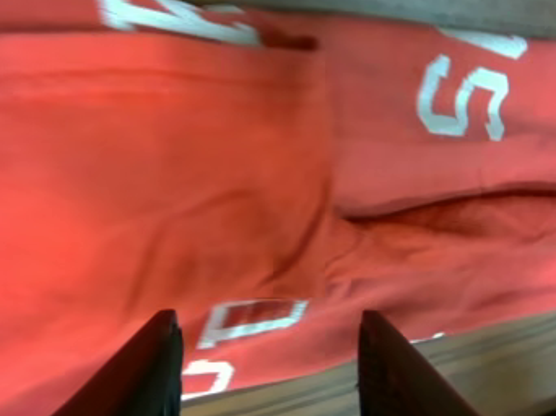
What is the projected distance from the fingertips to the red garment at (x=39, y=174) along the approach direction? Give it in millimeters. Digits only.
57
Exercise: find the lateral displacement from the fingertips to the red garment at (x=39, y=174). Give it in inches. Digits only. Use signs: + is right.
-2.5
